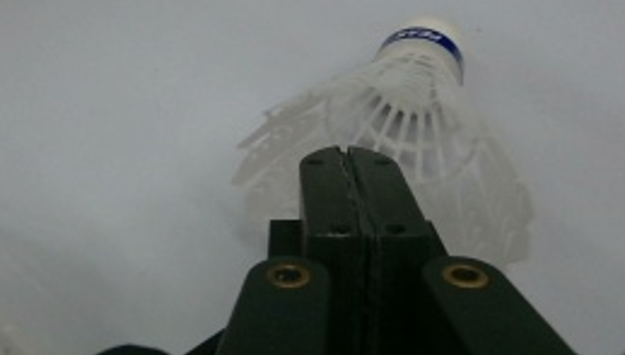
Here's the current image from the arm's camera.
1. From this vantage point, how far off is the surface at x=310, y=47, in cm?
17.2 cm.
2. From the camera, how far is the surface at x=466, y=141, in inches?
Roughly 5.8 in.
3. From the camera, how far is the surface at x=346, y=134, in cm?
Roughly 15.0 cm from the viewpoint.
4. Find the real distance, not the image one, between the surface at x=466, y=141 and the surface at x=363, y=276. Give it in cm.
My estimate is 8.1 cm.
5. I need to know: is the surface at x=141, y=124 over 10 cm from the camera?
yes
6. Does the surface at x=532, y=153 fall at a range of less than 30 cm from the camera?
yes
